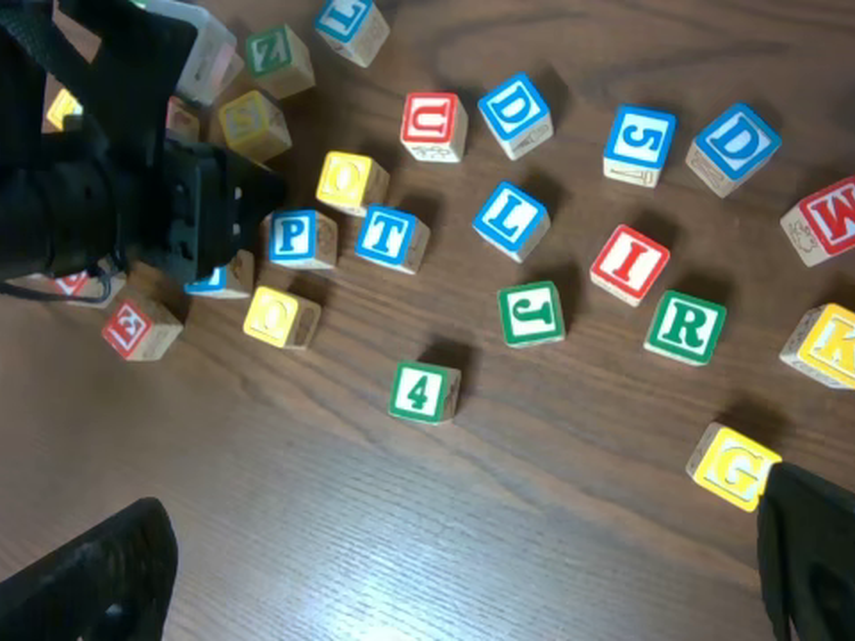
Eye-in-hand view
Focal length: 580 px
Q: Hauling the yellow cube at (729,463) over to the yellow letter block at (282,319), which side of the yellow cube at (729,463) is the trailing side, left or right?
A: Right
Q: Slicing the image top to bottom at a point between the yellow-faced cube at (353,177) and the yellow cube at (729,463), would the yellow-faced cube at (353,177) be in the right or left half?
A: Left
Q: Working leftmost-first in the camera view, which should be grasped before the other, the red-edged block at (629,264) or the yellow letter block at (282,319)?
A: The yellow letter block
